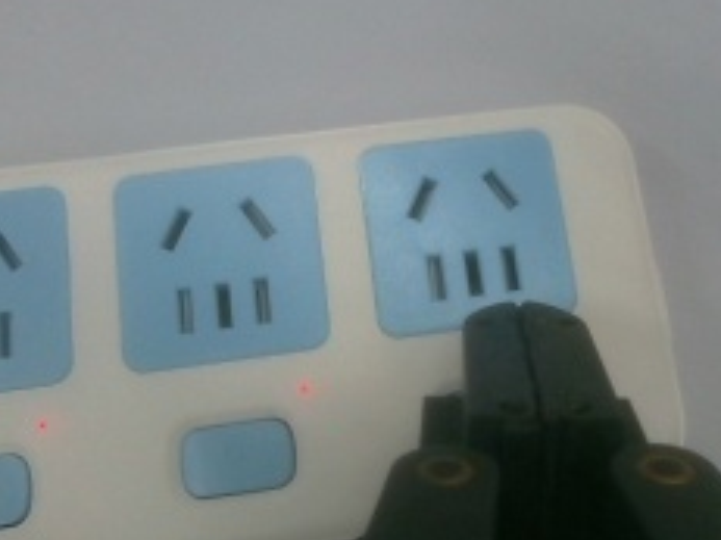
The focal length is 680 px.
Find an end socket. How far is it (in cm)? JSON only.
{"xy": [466, 232], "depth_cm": 11.6}
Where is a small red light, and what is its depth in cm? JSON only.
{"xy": [307, 391], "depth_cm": 11.0}
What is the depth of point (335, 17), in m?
0.156
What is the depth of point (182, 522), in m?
0.107
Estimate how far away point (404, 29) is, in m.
0.156
